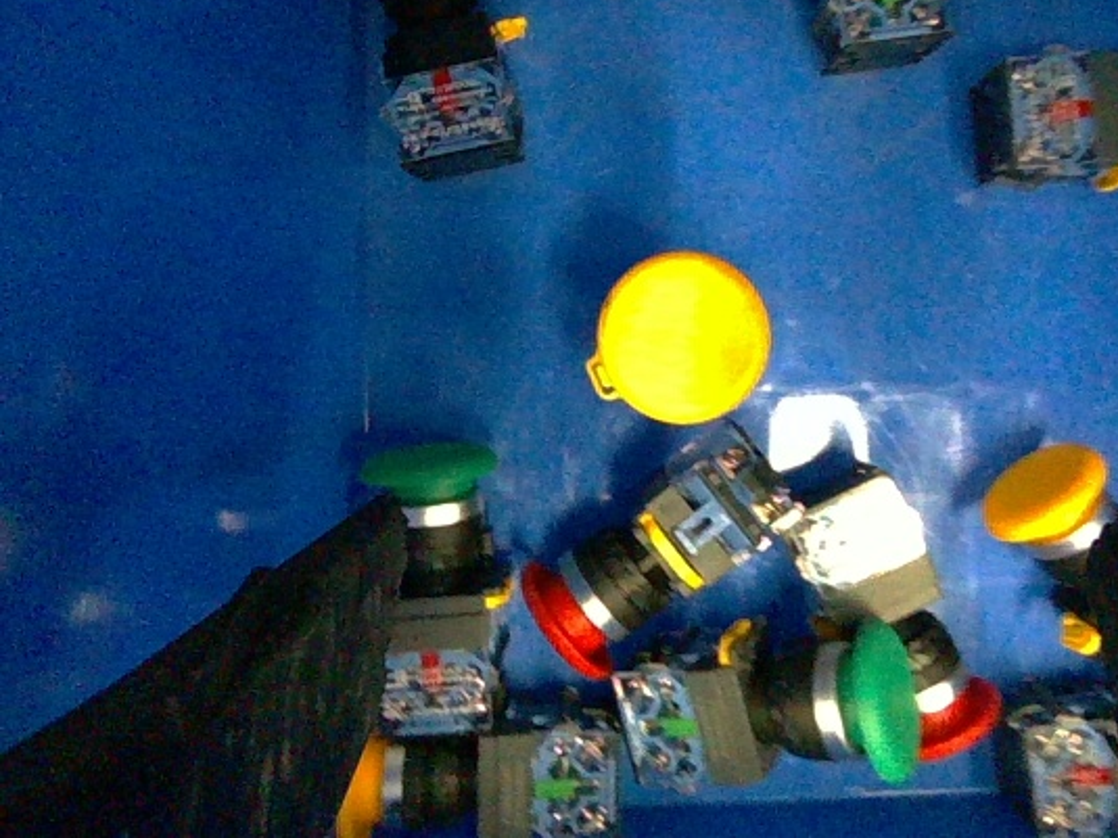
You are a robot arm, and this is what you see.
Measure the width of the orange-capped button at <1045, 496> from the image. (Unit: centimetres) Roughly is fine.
4 centimetres
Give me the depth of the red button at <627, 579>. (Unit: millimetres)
221 millimetres
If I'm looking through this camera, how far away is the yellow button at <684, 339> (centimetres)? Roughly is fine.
18 centimetres
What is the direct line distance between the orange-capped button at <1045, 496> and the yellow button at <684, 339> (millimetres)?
120 millimetres
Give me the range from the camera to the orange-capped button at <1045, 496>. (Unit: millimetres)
229 millimetres
